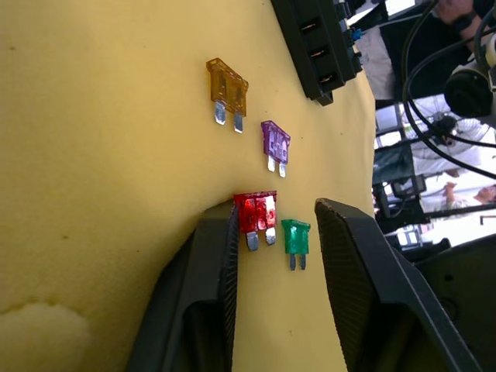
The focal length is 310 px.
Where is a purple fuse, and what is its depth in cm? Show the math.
Location: (275, 143)
Opposite edges: (274, 123), (280, 176)
Size in pixels = √((280 − 274)² + (176 − 123)²) = 53 px
Actual size ≈ 2.4 cm
Depth = focal length × actual size ÷ size in pixels = 310 × 2.4 ÷ 53 = 14.0 cm
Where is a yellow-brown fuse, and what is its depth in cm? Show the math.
Location: (226, 90)
Opposite edges: (225, 63), (235, 130)
Size in pixels = √((235 − 225)² + (130 − 63)²) = 68 px
Actual size ≈ 2.3 cm
Depth = focal length × actual size ÷ size in pixels = 310 × 2.3 ÷ 68 = 10.5 cm
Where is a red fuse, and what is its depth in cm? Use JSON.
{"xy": [256, 215], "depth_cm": 10.3}
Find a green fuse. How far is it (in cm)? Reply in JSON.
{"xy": [294, 239], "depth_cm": 12.6}
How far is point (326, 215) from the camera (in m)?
0.090
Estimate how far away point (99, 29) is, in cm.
7.1
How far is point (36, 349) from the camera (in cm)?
5.1
